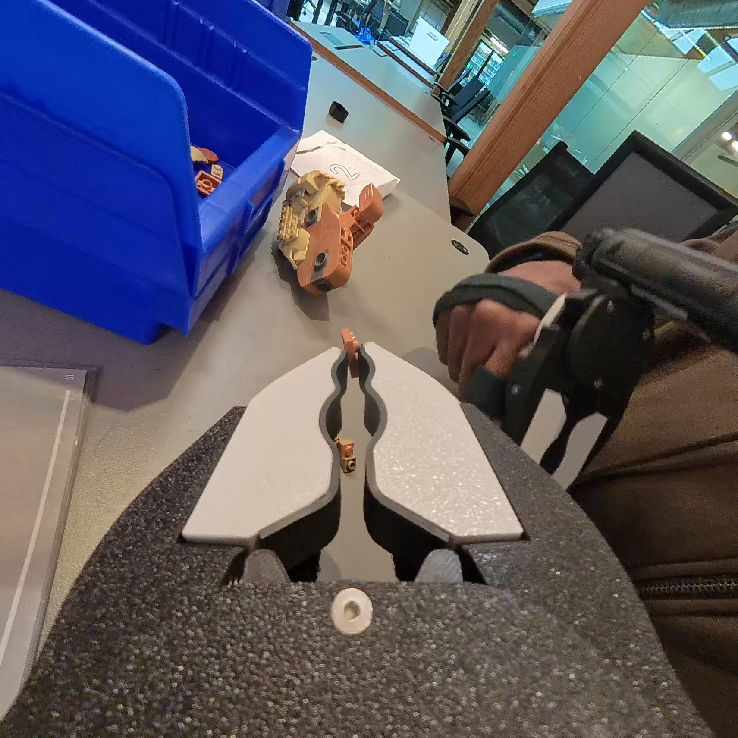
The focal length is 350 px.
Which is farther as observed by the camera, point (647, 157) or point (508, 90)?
point (508, 90)

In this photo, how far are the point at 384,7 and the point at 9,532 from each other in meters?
7.02

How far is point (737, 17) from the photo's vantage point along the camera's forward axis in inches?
116.93

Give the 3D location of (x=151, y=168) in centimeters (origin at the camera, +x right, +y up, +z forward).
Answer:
(-7.1, 6.5, 11.1)

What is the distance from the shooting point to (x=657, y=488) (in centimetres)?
21.5

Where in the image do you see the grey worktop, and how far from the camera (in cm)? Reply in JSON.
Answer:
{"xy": [232, 347], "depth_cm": 21.4}

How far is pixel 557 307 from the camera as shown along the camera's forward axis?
194mm

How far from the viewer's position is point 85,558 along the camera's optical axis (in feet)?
0.40

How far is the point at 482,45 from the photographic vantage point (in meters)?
5.03

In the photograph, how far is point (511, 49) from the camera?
5041mm

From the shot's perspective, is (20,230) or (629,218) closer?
(20,230)

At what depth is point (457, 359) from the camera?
0.25 metres

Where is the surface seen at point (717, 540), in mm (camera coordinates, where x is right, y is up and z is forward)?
(176, -87, 182)

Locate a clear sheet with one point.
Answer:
(8, 454)

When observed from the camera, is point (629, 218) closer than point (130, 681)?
No

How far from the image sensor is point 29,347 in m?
0.15

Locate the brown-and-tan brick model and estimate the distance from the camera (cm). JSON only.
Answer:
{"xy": [321, 234], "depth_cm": 26.8}

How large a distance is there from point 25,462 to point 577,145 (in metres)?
4.59

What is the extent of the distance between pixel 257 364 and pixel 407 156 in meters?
1.10

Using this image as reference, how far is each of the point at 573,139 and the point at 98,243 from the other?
4604mm
